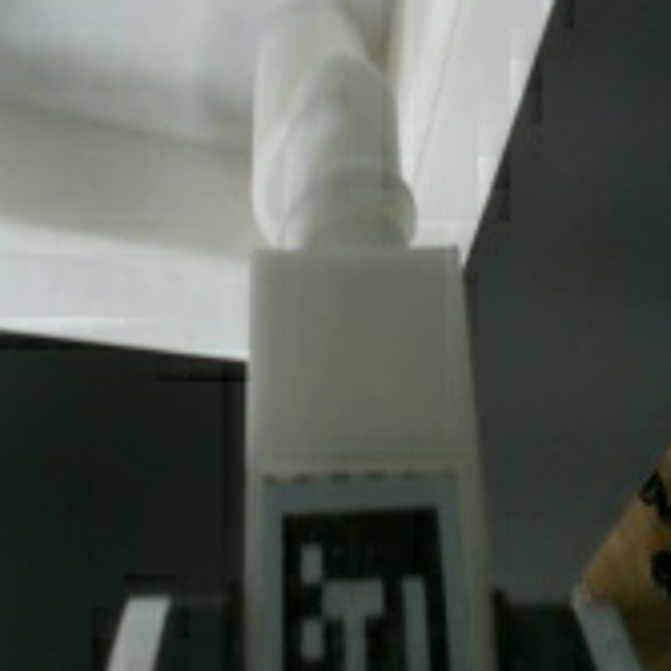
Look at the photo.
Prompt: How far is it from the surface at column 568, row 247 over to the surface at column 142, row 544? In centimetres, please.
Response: The surface at column 568, row 247 and the surface at column 142, row 544 are 20.0 cm apart.

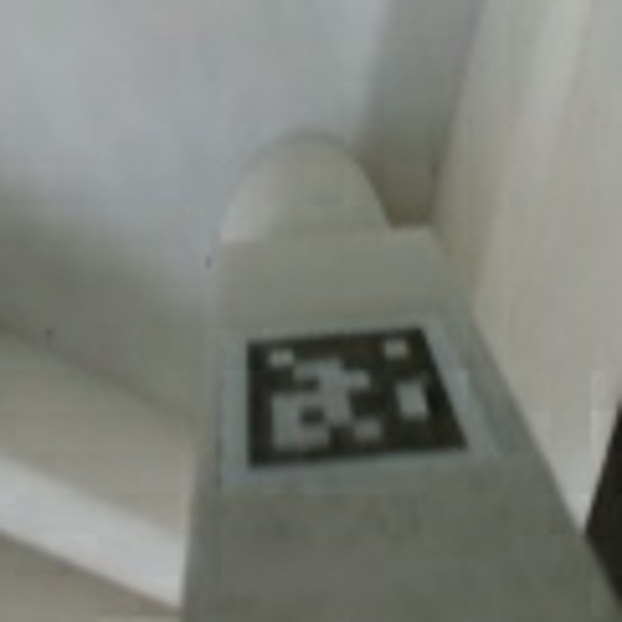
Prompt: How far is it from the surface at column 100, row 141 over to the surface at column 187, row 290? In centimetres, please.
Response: The surface at column 100, row 141 and the surface at column 187, row 290 are 1.9 cm apart.

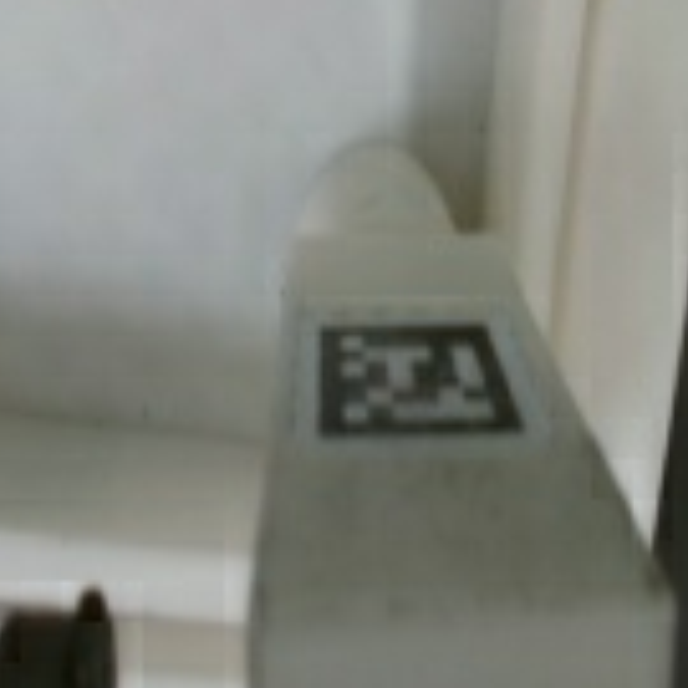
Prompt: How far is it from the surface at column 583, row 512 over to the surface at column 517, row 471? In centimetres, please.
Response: The surface at column 583, row 512 and the surface at column 517, row 471 are 0.7 cm apart.

